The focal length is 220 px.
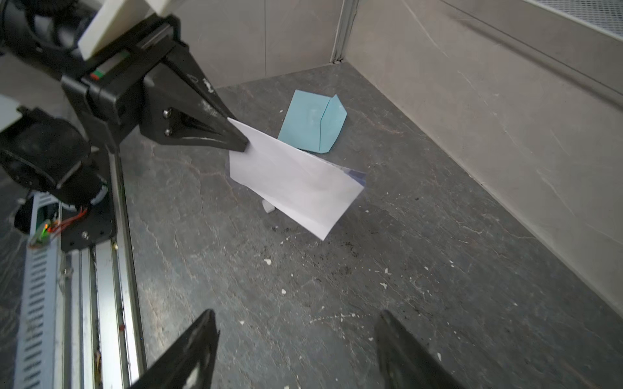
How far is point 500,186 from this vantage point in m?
0.499

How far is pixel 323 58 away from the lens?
0.805 meters

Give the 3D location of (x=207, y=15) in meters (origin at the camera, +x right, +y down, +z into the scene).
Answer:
(-0.230, -0.427, 0.555)

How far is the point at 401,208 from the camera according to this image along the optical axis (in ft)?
1.483

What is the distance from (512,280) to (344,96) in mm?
552

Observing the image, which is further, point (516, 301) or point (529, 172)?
point (529, 172)

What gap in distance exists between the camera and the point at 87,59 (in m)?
0.141

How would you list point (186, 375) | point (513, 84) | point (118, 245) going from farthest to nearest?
point (513, 84)
point (118, 245)
point (186, 375)

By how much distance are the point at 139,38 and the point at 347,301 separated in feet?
1.242

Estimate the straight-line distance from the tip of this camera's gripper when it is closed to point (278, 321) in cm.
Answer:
26.3

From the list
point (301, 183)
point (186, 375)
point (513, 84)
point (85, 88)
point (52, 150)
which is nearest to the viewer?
point (186, 375)

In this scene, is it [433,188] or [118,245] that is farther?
[433,188]

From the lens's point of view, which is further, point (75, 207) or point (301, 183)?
point (75, 207)

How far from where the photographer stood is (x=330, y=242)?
0.397 metres

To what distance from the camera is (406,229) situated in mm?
427

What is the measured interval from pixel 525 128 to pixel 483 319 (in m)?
0.359

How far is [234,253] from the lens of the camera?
36.9 centimetres

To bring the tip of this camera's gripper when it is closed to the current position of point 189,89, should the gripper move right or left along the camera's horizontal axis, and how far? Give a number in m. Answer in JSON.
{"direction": "left", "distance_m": 0.080}

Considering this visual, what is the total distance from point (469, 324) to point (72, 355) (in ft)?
1.859

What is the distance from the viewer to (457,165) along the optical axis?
1.761 ft

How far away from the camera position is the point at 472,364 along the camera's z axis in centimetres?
31.9

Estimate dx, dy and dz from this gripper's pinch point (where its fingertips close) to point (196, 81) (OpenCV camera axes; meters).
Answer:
(-0.079, -0.133, 0.077)

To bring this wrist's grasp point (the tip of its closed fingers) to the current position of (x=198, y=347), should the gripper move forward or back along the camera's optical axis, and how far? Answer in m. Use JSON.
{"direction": "back", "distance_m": 0.022}

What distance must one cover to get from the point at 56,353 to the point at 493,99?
33.07 inches

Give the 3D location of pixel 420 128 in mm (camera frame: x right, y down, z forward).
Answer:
(344, -174, 612)

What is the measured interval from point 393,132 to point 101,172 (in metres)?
0.663

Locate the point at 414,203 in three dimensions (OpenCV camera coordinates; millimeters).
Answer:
(248, 17, 463)
